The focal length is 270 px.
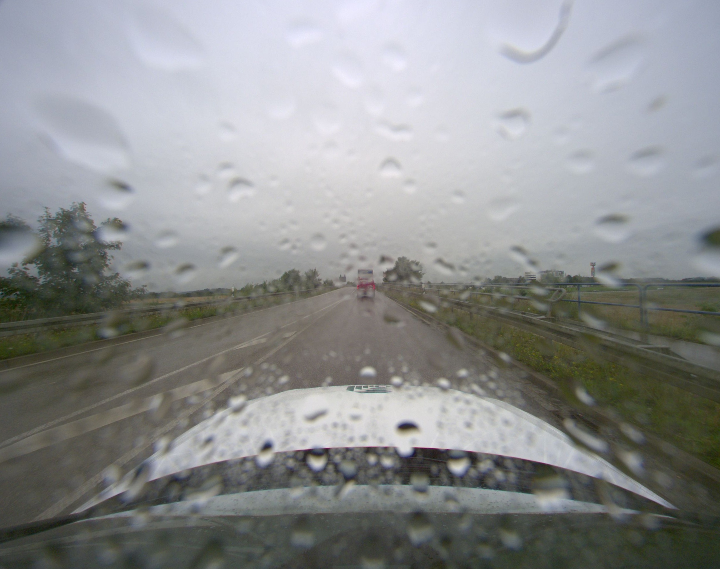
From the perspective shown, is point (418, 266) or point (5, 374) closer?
point (5, 374)

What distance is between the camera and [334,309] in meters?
15.4

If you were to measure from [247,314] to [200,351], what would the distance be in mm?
8445

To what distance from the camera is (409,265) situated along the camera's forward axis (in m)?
54.5

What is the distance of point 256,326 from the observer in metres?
9.89

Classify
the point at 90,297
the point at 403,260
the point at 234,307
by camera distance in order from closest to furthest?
1. the point at 90,297
2. the point at 234,307
3. the point at 403,260

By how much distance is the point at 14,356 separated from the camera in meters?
5.93

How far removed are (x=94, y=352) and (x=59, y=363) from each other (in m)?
0.64

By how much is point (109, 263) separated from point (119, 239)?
1.67 m

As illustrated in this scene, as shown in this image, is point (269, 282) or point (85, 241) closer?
point (85, 241)

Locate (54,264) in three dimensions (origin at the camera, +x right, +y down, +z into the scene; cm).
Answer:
(-1163, -70, 1009)

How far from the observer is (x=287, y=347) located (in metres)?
6.43

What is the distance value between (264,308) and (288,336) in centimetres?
1048

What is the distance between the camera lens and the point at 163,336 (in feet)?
28.7

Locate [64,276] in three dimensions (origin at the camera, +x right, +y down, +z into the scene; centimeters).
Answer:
(-1176, -25, 1054)

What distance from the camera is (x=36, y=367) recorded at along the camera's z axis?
18.4 feet

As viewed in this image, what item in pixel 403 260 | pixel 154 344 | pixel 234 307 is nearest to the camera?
pixel 154 344

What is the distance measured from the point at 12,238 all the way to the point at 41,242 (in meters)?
1.02

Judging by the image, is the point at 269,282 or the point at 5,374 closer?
the point at 5,374

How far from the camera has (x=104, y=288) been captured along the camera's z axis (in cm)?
1238

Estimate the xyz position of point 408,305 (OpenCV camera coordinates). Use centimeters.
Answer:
(263, 137, 1639)

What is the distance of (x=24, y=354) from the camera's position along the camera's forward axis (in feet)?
20.0

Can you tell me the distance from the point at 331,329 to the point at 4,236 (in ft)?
40.0
